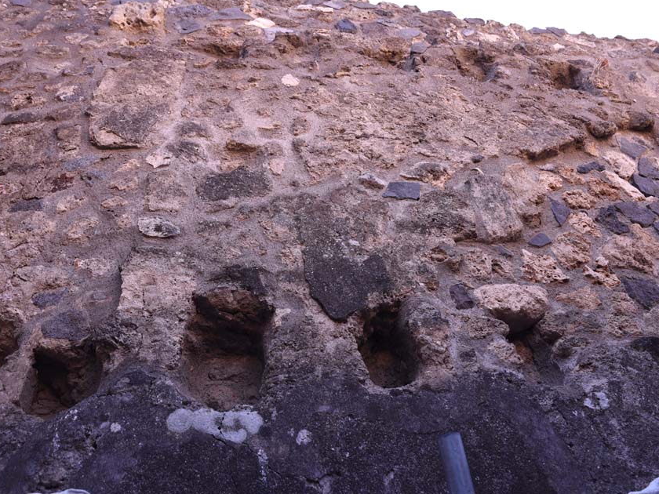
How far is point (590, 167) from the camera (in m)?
2.645
